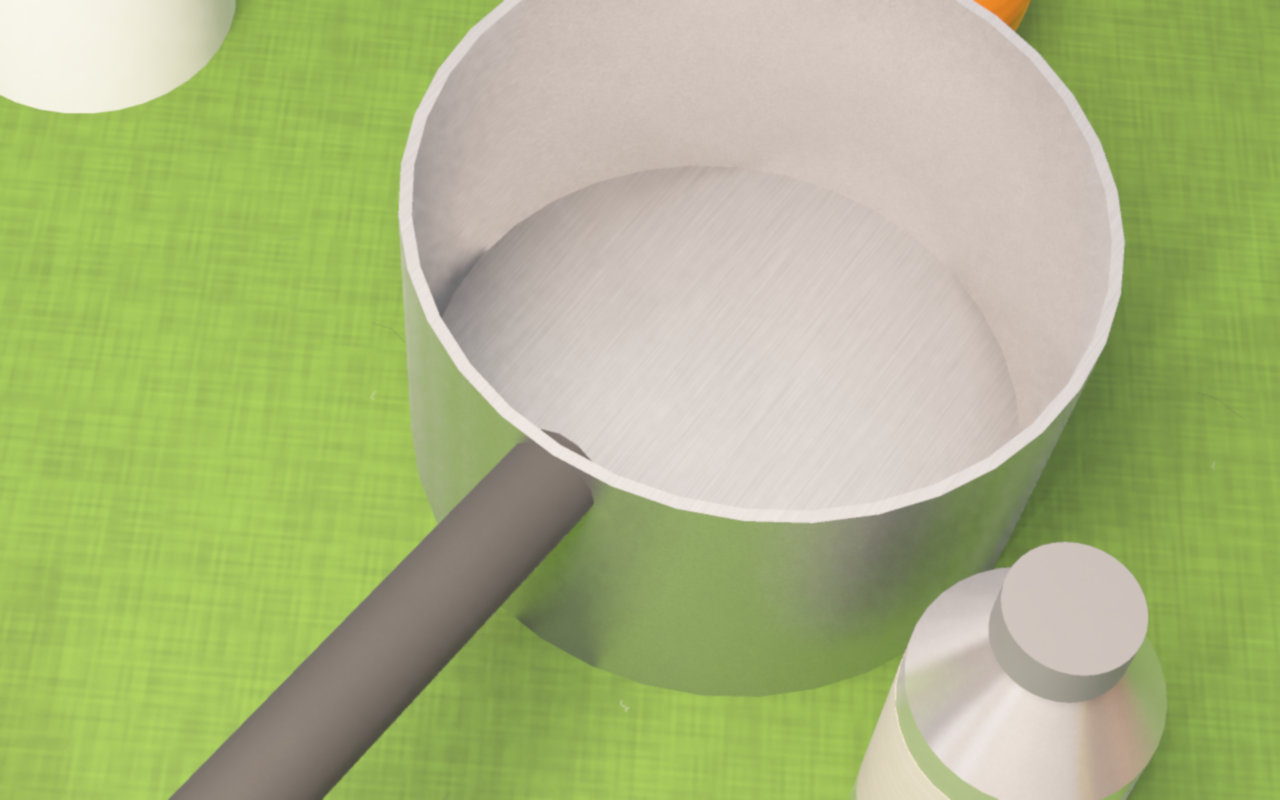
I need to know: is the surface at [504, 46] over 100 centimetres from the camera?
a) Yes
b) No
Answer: b
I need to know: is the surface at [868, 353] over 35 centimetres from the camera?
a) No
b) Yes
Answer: b
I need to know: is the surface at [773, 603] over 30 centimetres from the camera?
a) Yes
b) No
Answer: a
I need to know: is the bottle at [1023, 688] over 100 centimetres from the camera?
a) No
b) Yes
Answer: a
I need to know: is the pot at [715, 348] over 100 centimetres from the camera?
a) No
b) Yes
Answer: a
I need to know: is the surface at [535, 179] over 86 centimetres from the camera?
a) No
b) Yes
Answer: a
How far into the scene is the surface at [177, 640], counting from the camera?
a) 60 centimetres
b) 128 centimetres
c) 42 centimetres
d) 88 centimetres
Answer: a
